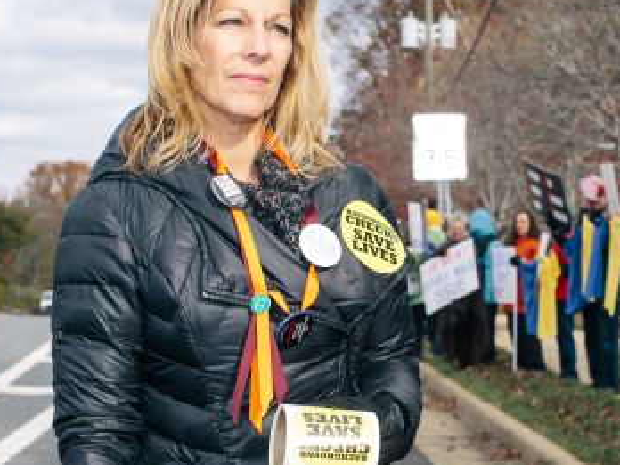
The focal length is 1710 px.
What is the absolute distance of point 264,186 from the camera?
293cm

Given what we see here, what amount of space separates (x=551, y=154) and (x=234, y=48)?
32433mm

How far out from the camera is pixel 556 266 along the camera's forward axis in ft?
57.5

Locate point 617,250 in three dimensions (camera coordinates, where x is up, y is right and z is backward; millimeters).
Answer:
(-153, 2681, -14781)

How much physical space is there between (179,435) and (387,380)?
0.38 meters

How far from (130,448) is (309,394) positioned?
31cm

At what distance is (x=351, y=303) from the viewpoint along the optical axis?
2.89m

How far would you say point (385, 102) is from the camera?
53.8 m

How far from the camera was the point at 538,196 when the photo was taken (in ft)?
56.6

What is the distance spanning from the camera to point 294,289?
2851 millimetres

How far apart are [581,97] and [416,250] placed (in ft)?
20.8

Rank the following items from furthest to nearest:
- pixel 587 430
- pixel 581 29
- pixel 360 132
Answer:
pixel 360 132 > pixel 581 29 > pixel 587 430

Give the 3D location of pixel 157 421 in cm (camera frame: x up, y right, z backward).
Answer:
(-31, -25, -282)

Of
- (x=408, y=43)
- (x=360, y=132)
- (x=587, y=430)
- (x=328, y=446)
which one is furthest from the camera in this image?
(x=360, y=132)

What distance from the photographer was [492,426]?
13.8 meters

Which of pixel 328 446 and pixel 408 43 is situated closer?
pixel 328 446

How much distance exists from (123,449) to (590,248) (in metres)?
13.0

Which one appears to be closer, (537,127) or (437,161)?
(437,161)

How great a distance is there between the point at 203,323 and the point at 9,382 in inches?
609

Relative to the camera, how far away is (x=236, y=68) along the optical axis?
2958 mm

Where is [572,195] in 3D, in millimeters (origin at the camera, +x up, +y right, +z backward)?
(819, 5724, -36987)

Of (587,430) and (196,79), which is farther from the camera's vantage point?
(587,430)

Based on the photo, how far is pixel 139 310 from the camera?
9.27ft
